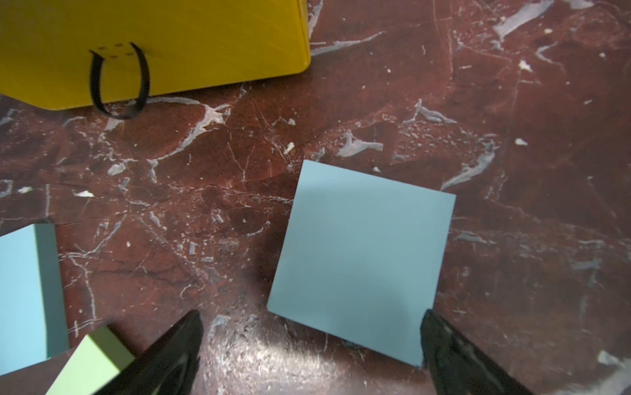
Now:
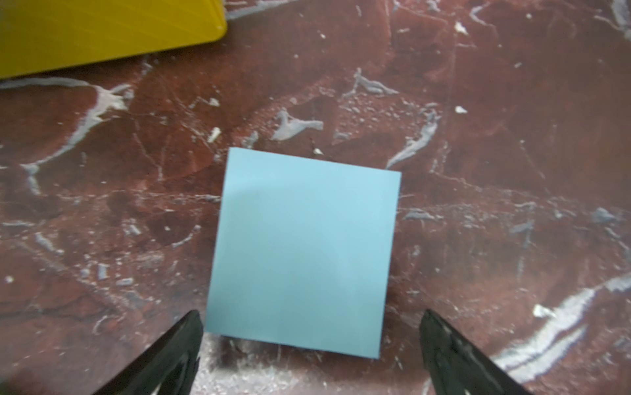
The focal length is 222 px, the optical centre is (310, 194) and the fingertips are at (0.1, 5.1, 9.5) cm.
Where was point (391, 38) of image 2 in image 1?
[453, 74]
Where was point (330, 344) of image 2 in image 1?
[373, 343]
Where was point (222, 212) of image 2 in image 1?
[292, 212]
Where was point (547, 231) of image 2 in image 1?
[617, 273]
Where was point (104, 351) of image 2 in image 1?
[185, 313]
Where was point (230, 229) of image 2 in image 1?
[297, 227]
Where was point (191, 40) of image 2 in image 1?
[280, 72]
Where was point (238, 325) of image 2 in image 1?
[294, 310]
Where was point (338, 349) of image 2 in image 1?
[380, 350]
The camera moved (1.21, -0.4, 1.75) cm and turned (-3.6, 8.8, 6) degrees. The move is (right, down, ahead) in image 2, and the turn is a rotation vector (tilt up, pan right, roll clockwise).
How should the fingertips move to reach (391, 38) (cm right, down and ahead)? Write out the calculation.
In image 1: (453, 74)
Lens distortion: small
With the camera's turn undone = (453, 74) rotated by (3.6, -8.8, -6) degrees = (400, 53)
Shift in y = 53 - 38 = 15 px
Pixels from centre = 53 - 194 = -141 px
Depth = (focal length · move down - pixels from centre · move ahead) / shift = (222 · (-0.4) - (-141) · 1.75) / 15 = (-88.8 - (-246.75)) / 15 = 157.95 / 15 = 10.5 cm
Right of the camera ≈ 3.9 cm
Down from the camera ≈ -6.9 cm
Offset = (right, down, depth) - fingertips = (3.9, -6.9, 10.5) - (0.1, 5.1, 9.5) = (3.8, -12.0, 1.0) cm
If I closed now, would that point be between the fingertips? no
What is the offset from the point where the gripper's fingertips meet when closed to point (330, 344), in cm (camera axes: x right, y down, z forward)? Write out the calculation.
In image 1: (373, 343)
Lens distortion: small
With the camera's turn undone = (373, 343) rotated by (3.6, -8.8, -6) degrees = (349, 314)
Shift in y = 314 - 344 = -30 px
Pixels from centre = 314 - 194 = 120 px
Depth = (focal length · move down - pixels from centre · move ahead) / shift = (222 · (-0.4) - 120 · 1.75) / (-30) = (-88.8 - 210) / (-30) = -298.8 / (-30) = 10.0 cm
Right of the camera ≈ 0.9 cm
Down from the camera ≈ 6.3 cm
Offset = (right, down, depth) - fingertips = (0.9, 6.3, 10.0) - (0.1, 5.1, 9.5) = (0.8, 1.2, 0.5) cm
If I closed now, would that point be between the fingertips? maybe
